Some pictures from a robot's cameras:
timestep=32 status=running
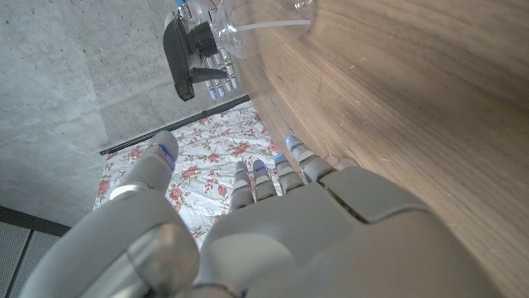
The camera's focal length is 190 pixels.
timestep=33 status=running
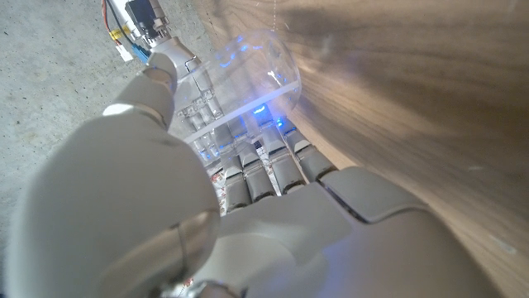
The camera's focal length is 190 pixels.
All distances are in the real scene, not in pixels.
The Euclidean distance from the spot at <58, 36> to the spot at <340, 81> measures 86.7 centimetres.
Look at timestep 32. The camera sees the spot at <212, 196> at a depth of 71.2 centimetres.
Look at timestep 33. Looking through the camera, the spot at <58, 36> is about 57.6 centimetres away.
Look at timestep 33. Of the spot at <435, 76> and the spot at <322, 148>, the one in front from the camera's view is the spot at <435, 76>.
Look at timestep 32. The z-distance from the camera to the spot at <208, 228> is 64.0 centimetres.
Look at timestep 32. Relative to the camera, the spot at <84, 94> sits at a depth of 84.6 centimetres.
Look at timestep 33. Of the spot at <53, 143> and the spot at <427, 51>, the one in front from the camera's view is the spot at <427, 51>.
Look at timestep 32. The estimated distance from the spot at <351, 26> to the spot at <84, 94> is 112.5 centimetres.
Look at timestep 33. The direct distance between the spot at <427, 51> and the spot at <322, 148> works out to 14.3 centimetres.
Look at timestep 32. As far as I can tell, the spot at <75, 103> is 86.3 centimetres from the camera.
